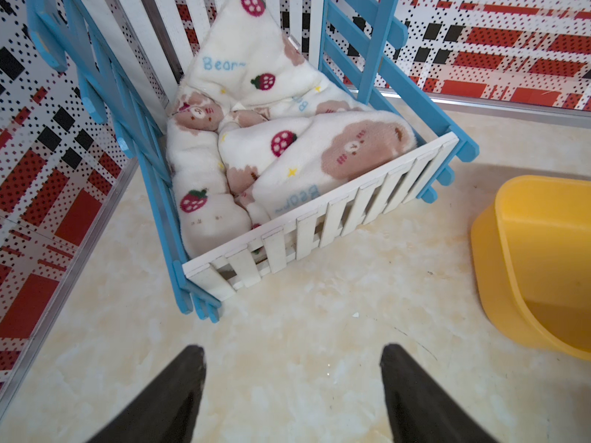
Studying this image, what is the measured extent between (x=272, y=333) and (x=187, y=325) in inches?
3.64

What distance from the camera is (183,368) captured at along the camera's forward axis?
0.264 feet

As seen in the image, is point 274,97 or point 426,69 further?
point 426,69

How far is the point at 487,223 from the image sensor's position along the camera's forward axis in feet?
0.870

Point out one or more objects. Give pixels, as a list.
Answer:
- white-and-blue crib (315, 226)

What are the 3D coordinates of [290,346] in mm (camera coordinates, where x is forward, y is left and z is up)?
(259, 6, -121)

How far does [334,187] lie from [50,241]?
0.361 meters

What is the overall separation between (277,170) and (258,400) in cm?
21.6

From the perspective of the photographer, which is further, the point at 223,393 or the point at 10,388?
the point at 10,388

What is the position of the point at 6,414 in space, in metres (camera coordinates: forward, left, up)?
(0.233, 0.277, -0.173)

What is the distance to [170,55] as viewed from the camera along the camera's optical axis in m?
0.322

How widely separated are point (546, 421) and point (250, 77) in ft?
1.524

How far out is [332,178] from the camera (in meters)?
0.238

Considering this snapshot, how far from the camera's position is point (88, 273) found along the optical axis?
0.288 m

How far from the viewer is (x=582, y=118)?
403 mm

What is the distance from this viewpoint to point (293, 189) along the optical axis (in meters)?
0.254

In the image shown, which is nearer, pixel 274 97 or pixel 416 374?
pixel 416 374

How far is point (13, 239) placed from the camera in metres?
0.270
